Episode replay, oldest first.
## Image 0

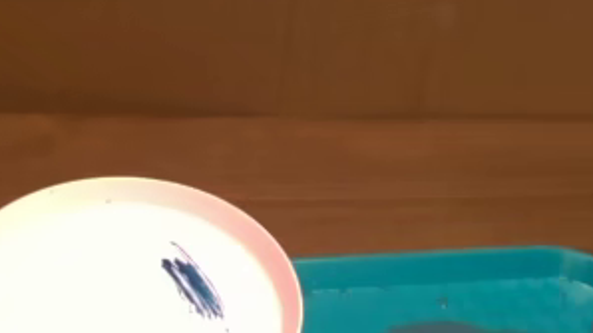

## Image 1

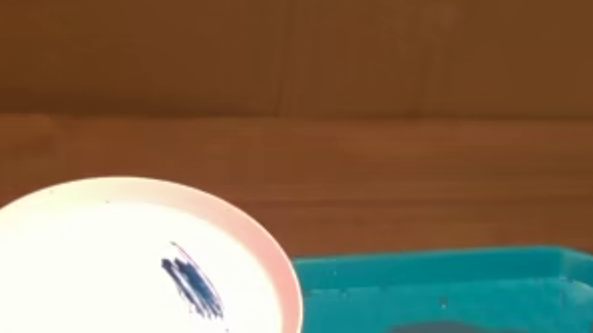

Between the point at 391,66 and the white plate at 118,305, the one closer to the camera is the white plate at 118,305.
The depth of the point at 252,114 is 63.4cm.
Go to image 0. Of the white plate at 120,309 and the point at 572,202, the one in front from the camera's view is the white plate at 120,309.
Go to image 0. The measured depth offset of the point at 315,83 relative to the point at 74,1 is 8.3cm.
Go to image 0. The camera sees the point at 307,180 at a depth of 52.5cm.
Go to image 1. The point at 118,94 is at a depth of 59.8cm.
